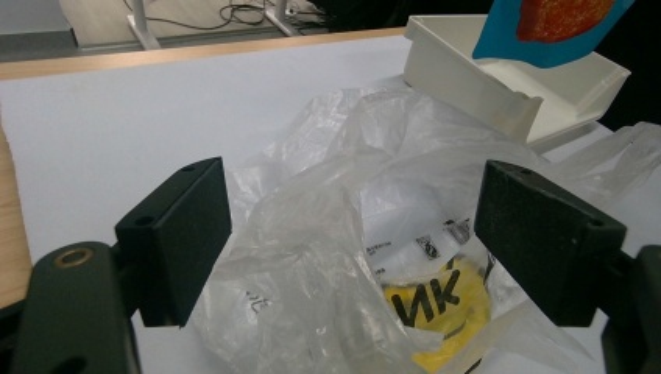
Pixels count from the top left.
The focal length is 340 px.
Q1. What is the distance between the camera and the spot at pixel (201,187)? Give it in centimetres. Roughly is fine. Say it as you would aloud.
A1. nine centimetres

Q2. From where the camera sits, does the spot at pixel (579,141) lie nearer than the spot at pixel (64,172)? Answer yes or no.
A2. no

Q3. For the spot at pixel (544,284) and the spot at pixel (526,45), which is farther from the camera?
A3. the spot at pixel (526,45)

